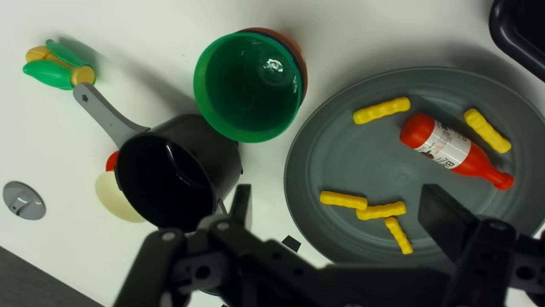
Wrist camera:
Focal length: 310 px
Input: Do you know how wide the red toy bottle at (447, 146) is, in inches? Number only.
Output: 1.2
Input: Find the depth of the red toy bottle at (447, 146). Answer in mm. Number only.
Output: 280
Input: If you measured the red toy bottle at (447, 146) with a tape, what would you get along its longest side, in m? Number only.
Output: 0.108
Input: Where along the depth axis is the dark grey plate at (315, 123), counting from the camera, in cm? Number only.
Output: 31.1
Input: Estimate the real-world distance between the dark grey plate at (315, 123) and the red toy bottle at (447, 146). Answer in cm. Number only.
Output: 12.1
